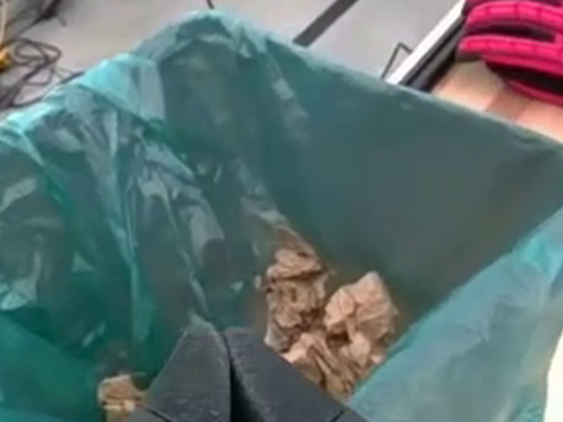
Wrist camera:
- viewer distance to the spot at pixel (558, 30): 0.556 metres
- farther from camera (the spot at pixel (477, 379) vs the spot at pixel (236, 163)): the spot at pixel (236, 163)
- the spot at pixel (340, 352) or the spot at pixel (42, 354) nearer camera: the spot at pixel (42, 354)
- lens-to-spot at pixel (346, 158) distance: 0.284 metres
